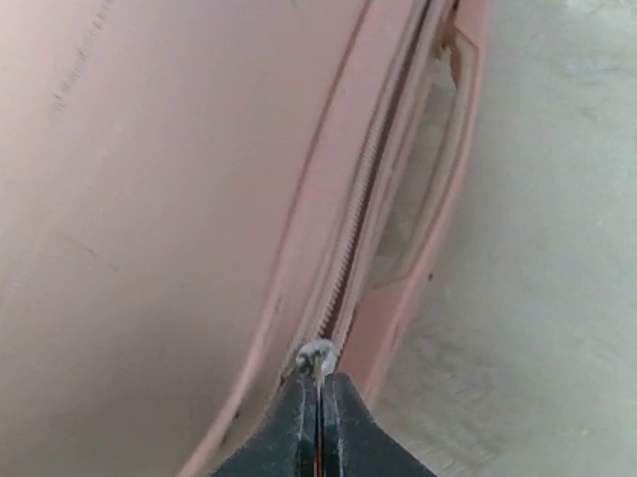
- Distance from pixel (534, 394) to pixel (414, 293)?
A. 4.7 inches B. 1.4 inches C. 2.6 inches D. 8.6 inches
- C.
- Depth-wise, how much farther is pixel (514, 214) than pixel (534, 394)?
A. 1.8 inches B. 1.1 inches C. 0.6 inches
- A.
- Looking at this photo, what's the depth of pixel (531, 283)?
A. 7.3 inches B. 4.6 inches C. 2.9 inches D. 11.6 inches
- D.
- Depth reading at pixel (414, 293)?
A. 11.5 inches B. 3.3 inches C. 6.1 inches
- A.
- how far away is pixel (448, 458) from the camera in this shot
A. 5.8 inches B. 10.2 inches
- B.
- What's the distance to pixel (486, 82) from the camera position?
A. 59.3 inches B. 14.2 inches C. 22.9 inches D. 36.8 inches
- B.
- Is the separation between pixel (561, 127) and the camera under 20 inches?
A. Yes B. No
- A.
